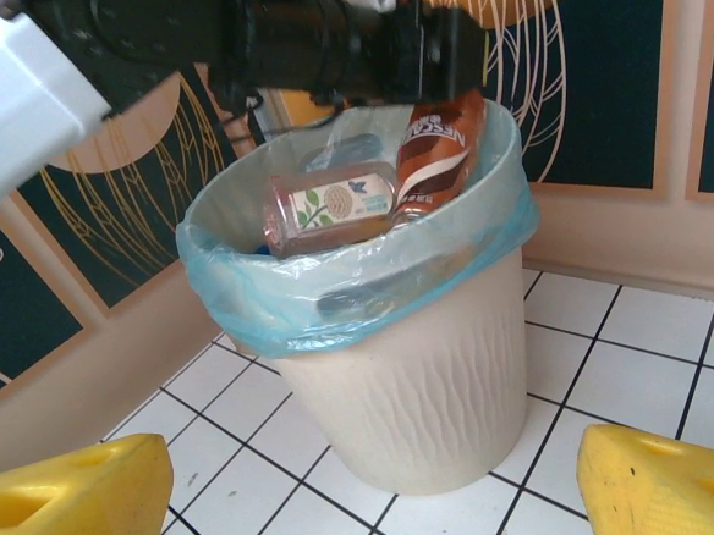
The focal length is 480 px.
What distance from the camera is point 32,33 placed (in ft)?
0.672

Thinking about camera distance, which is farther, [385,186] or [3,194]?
[385,186]

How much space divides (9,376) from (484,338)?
618mm

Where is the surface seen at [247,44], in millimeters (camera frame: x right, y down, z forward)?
(-57, -115, 251)

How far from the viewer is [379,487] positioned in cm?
46.6

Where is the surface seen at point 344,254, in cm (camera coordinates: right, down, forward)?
(-0.7, -0.7, 27.2)

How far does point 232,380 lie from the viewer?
66.6 centimetres

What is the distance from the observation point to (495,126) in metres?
0.360

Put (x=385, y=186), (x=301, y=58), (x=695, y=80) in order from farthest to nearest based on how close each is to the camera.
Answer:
1. (x=695, y=80)
2. (x=385, y=186)
3. (x=301, y=58)

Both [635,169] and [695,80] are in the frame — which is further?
[635,169]

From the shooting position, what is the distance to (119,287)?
715 mm

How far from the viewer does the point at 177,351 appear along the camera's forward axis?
2.503 feet

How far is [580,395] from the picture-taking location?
488mm

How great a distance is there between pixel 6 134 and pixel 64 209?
0.490 metres

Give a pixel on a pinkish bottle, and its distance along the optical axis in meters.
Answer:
[330, 205], 0.354 meters

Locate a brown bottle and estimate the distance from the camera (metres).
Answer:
(435, 149), 0.330 metres

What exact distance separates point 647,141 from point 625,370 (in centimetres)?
24.6

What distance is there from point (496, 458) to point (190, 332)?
534 mm

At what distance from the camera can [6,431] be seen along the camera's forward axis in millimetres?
630
